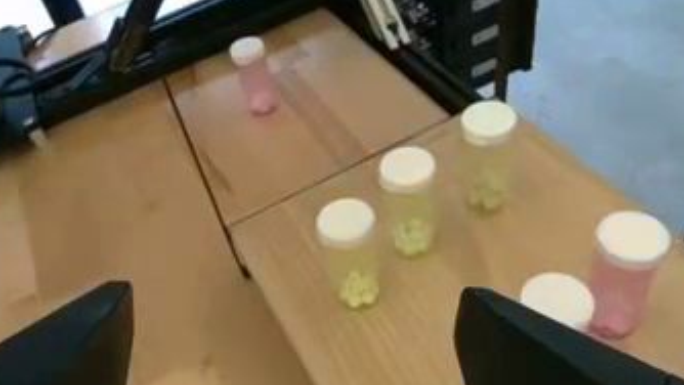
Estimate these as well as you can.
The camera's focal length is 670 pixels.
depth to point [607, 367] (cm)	8.0
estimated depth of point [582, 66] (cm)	190.4
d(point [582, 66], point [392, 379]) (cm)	174.7
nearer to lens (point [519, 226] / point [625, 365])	point [625, 365]
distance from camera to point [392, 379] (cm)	32.5
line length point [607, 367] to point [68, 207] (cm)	49.9
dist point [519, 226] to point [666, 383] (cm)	31.0
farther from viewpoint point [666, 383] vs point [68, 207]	point [68, 207]
